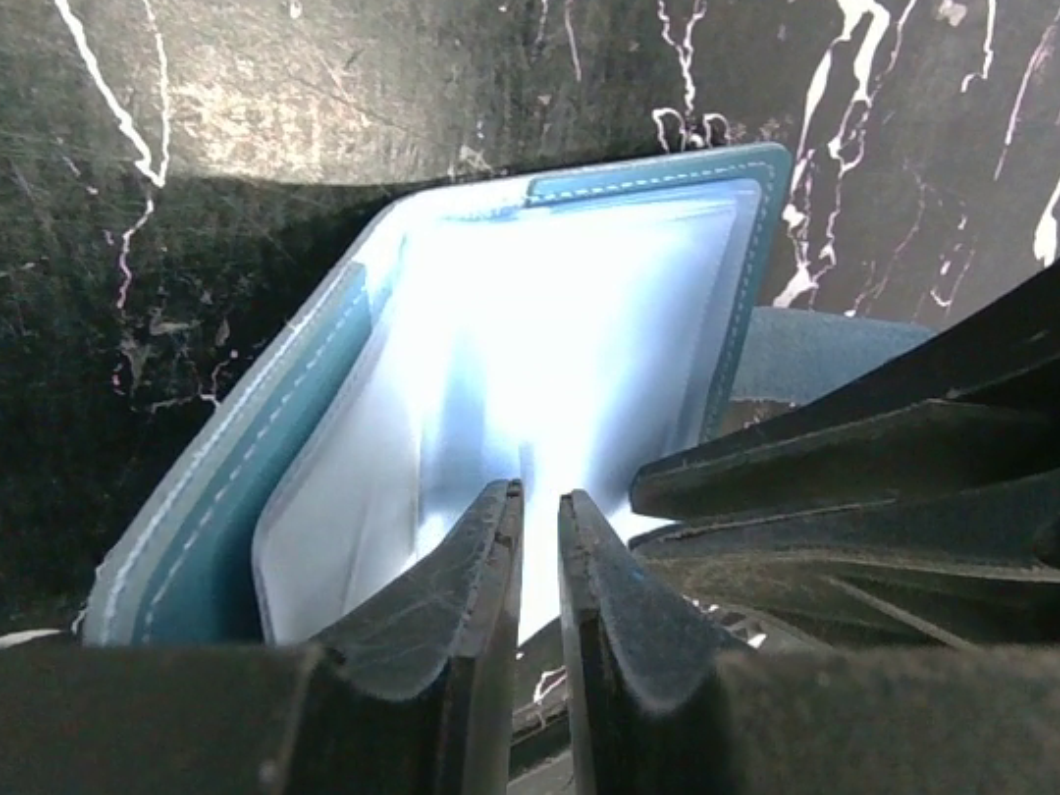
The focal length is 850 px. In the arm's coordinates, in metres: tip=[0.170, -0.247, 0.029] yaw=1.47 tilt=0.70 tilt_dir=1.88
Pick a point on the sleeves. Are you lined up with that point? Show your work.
Sleeves: at (558, 354)
Where the gripper would land, going straight down: (492, 464)
Error right in the picture: about 0.014 m
Error up in the picture: about 0.020 m
Picture right, in the arm's axes = (cos(yaw), sin(yaw)) = (cos(1.47), sin(1.47)) = (0.101, 0.995)
Picture up, in the arm's axes = (-sin(yaw), cos(yaw)) = (-0.995, 0.101)
Move = error right * picture right + error up * picture up = 0.014 * (0.101, 0.995) + 0.020 * (-0.995, 0.101) = (-0.018, 0.016) m
New position = tip + move = (0.170, -0.247) + (-0.018, 0.016) = (0.152, -0.231) m
Distance to move = sqrt((-0.018)^2 + 0.016^2) = 0.024 m
Lined up (within 0.02 m)? 0.024 >= 0.02, so no
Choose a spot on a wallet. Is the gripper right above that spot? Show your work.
Wallet: at (322, 417)
Where the gripper would land, going straight down: (492, 464)
Error right in the picture: about -0.032 m
Error up in the picture: about 0.029 m
Picture right, in the arm's axes = (cos(yaw), sin(yaw)) = (cos(1.47), sin(1.47)) = (0.101, 0.995)
Picture up, in the arm's axes = (-sin(yaw), cos(yaw)) = (-0.995, 0.101)
Move = error right * picture right + error up * picture up = -0.032 * (0.101, 0.995) + 0.029 * (-0.995, 0.101) = (-0.032, -0.029) m
New position = tip + move = (0.170, -0.247) + (-0.032, -0.029) = (0.138, -0.276) m
Distance to move = sqrt((-0.032)^2 + (-0.029)^2) = 0.043 m
Lined up (within 0.02 m)? 0.043 >= 0.02, so no
